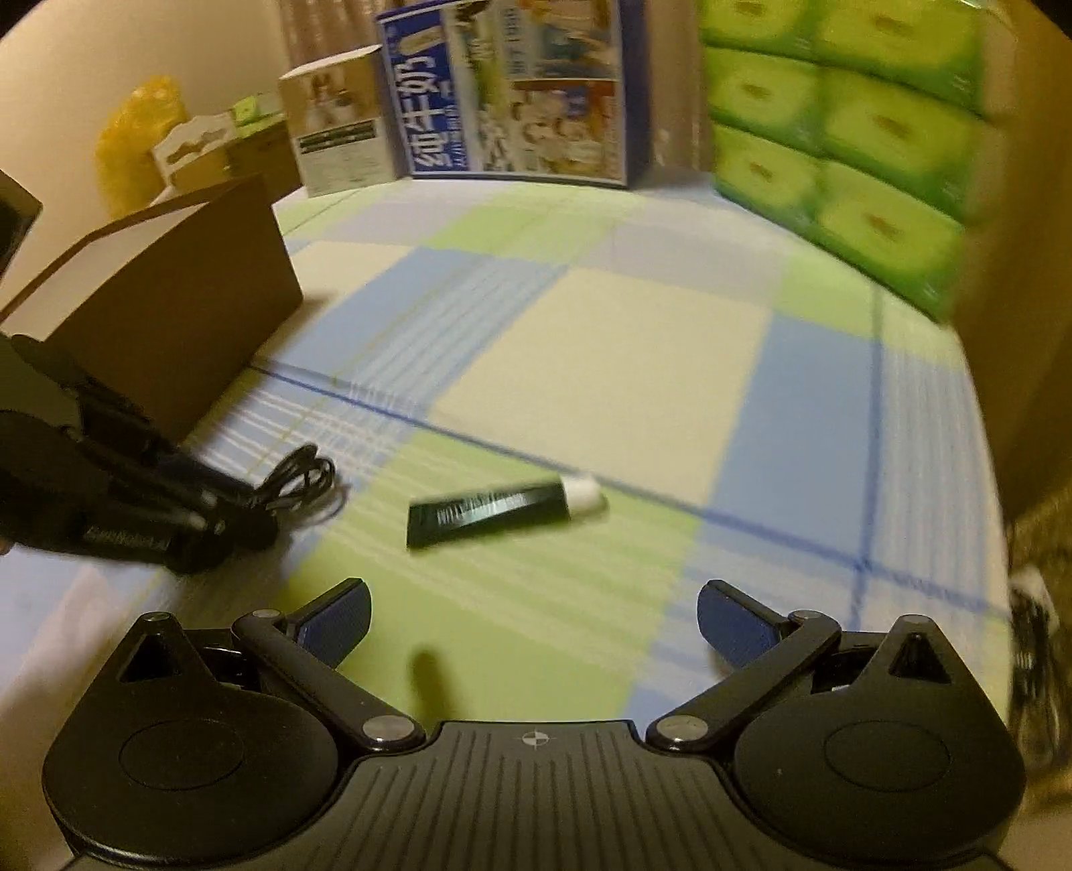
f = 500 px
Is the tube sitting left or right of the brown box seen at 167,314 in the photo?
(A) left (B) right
(B)
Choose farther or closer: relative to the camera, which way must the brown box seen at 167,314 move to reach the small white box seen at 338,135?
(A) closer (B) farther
(B)
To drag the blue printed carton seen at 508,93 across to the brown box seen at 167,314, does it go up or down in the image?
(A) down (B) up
(A)
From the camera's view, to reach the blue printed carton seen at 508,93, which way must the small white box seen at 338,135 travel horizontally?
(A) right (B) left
(A)
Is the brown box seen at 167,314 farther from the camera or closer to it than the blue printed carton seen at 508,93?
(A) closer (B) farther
(A)
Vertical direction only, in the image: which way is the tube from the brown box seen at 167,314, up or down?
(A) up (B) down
(B)
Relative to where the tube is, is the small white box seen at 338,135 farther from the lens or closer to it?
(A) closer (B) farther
(B)
